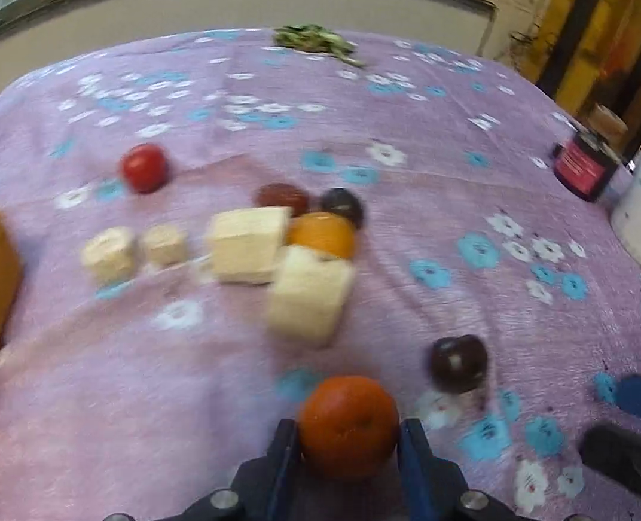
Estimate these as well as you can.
camera range gap the point at x=142, y=236 over the point at x=270, y=477: 105 millimetres.
the point at x=176, y=423 ↔ the point at x=142, y=236 distance: 107 millimetres.
the point at x=430, y=310 camera range: 170 millimetres.
range to the point at x=134, y=511: 98 millimetres.
the point at x=286, y=387 distance from viewpoint: 138 millimetres.
